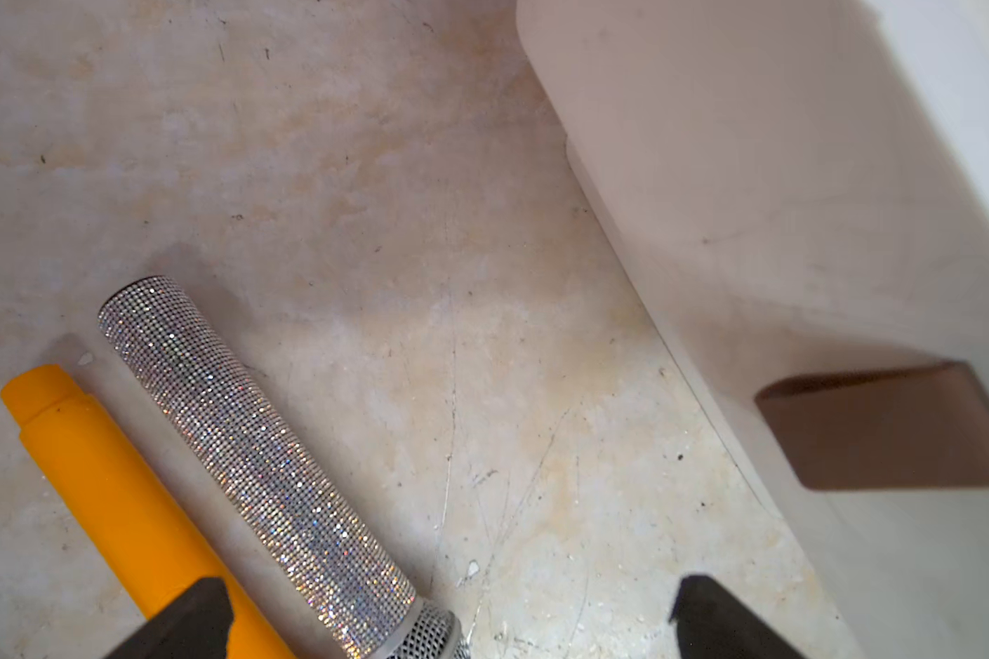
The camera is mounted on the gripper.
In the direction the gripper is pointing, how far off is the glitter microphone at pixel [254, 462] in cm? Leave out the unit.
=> 10.1
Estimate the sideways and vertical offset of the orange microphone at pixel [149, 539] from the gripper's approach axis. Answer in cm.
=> left 12.9 / down 7.7
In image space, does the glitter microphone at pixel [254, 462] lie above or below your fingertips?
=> above
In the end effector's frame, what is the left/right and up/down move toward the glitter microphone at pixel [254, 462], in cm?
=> left 8.7 / down 5.4
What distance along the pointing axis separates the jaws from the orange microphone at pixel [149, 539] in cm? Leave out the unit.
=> 8.1
